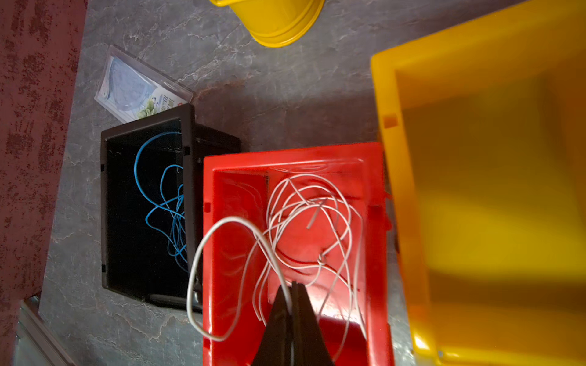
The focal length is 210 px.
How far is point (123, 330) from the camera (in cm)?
30.4
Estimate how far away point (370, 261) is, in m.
0.106
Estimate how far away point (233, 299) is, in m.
0.162
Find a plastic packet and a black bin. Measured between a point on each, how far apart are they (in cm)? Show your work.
Plastic packet: pixel (137, 93), depth ≈ 29.5 cm
Black bin: pixel (143, 273), depth ≈ 22.1 cm
Difference across the image ≈ 21.8 cm
Depth difference = 29.5 - 22.1 = 7.4 cm
Distance = √(difference across the image² + depth difference²) = √(21.8² + 7.4²) = 23.0 cm
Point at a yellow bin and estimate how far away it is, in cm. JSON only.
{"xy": [481, 89], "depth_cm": 14.6}
